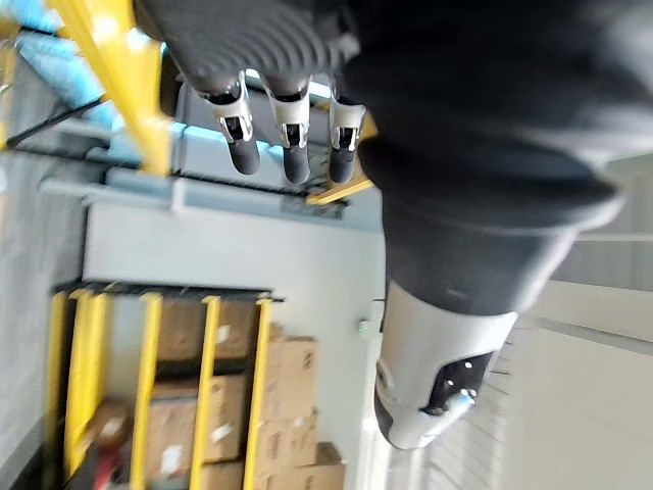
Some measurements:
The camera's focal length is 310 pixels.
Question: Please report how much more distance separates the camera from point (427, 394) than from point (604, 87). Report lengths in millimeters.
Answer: Approx. 106 mm.

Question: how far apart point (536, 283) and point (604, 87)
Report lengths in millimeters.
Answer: Approx. 45 mm.

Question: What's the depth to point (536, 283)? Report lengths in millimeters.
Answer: Approx. 75 mm.

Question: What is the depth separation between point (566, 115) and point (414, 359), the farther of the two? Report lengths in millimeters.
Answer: Approx. 93 mm.

